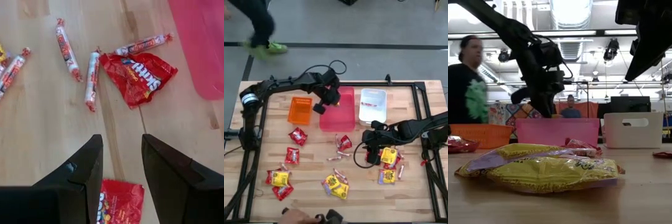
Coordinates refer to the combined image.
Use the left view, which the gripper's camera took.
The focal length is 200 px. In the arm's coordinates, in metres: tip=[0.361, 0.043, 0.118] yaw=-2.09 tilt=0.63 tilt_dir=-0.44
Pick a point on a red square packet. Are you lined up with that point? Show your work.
Red square packet: pixel (118, 202)
Where the gripper would land, going straight down: (124, 156)
Offset right in the picture ≈ -0.007 m
Offset up in the picture ≈ -0.049 m
Picture right, in the arm's axes = (cos(yaw), sin(yaw)) = (cos(-2.09), sin(-2.09)) = (-0.496, -0.868)
Picture up, in the arm's axes = (-sin(yaw), cos(yaw)) = (0.868, -0.496)
Move = offset right * picture right + offset up * picture up = -0.007 * (-0.496, -0.868) + (-0.049) * (0.868, -0.496) = (-0.039, 0.030) m
Target = tip + move = (0.361, 0.043) + (-0.039, 0.030) = (0.322, 0.073) m
Distance to move = sqrt((-0.039)^2 + 0.030^2) = 0.049 m
Lined up (within 0.02 m)? 0.049 >= 0.02, so no
